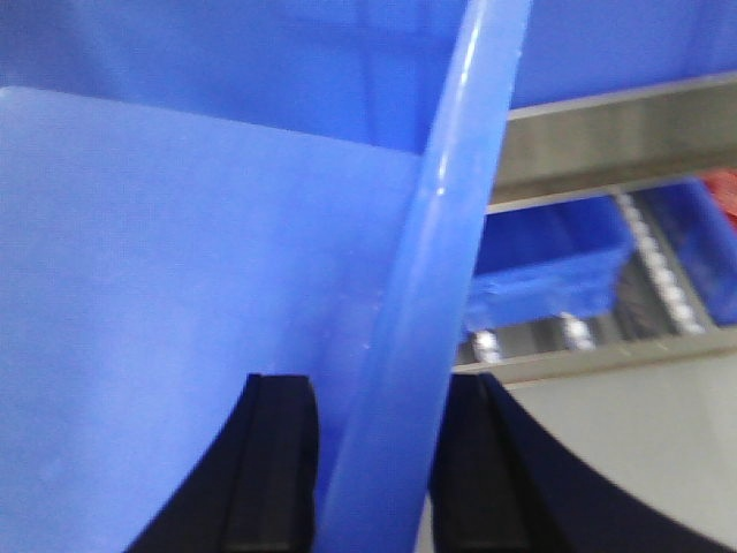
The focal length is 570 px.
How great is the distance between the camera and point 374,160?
30.8 cm

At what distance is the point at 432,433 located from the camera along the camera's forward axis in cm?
9.6

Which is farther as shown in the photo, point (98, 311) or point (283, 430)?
point (98, 311)

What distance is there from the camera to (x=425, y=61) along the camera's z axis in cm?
26.1

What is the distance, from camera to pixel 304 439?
92 millimetres

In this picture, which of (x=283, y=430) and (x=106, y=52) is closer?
(x=283, y=430)

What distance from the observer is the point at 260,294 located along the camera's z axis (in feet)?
0.916

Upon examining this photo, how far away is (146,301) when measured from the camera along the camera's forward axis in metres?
0.280

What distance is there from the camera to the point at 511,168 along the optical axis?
0.451m

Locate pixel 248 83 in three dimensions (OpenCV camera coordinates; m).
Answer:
(-0.061, -0.090, 0.296)

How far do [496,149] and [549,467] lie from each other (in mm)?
80

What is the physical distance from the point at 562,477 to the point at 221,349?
213mm

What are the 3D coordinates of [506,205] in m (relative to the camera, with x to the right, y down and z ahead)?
(0.119, -0.046, 0.492)

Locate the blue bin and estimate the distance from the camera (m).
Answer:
(174,255), 0.290 m

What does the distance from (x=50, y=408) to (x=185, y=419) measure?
0.210ft

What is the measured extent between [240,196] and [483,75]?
0.596 feet

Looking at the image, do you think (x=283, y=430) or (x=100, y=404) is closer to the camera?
(x=283, y=430)

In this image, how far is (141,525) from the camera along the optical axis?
23.7 cm
